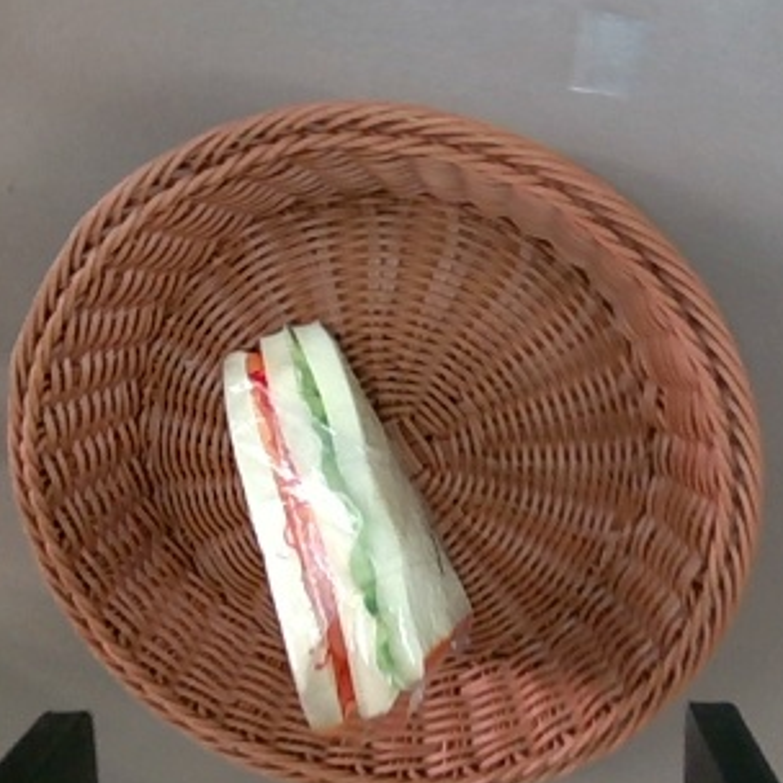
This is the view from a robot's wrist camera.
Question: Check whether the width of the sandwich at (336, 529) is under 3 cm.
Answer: no

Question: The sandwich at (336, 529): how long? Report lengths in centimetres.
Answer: 14.7

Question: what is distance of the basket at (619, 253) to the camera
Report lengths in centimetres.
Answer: 34.8

